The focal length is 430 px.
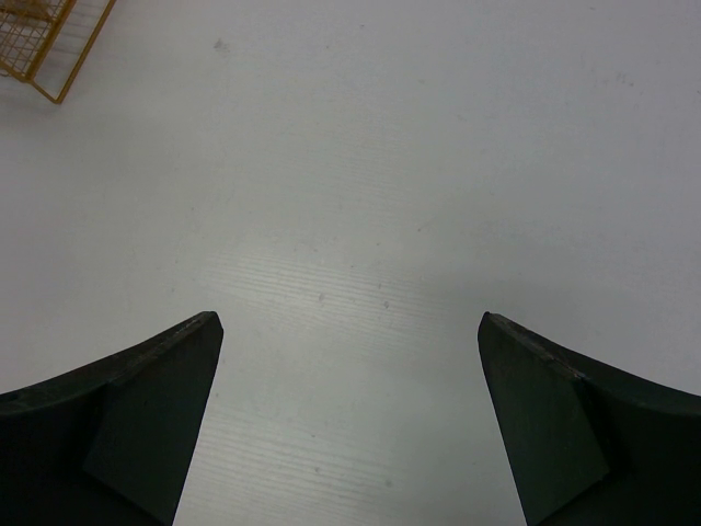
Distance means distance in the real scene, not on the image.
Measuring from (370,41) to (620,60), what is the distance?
0.221m

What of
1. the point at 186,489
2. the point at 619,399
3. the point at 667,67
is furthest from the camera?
the point at 667,67

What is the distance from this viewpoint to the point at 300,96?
39.8 centimetres

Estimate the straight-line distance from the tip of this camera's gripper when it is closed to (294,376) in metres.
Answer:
0.204

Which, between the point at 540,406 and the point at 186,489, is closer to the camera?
the point at 540,406

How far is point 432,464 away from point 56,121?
464 millimetres

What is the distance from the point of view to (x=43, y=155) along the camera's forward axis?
1.357ft

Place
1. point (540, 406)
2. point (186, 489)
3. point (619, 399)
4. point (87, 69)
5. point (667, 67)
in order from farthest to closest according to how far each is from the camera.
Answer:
point (87, 69), point (667, 67), point (186, 489), point (540, 406), point (619, 399)

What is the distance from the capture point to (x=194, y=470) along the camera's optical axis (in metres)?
0.327

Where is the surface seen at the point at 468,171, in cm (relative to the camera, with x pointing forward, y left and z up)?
(36.3, -10.2, 7.6)

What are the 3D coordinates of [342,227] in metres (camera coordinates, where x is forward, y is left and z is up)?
(0.362, 0.004, 0.028)

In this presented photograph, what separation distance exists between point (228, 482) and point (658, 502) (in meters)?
0.320

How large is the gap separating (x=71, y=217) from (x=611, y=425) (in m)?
0.443

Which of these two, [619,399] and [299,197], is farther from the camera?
[299,197]

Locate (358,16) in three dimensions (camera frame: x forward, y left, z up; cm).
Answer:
(41.3, -1.2, 23.6)

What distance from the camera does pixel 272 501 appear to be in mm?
316

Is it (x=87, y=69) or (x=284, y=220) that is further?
(x=87, y=69)

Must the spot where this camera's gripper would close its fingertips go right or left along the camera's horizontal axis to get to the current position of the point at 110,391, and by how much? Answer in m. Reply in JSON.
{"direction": "left", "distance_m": 0.046}

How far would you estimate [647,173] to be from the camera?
0.346 m

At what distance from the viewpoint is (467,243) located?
0.348 meters

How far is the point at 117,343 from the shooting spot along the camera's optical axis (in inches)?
14.13

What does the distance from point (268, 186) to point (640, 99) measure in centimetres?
32.6

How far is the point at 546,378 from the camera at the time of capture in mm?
97

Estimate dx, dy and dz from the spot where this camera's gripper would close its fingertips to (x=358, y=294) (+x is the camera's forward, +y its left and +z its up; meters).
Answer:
(0.198, -0.010, -0.006)

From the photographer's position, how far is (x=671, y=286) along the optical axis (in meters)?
0.323

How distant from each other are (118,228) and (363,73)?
0.263 metres

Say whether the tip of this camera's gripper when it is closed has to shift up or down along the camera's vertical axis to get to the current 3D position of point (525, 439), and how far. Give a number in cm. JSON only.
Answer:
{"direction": "down", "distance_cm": 2.5}
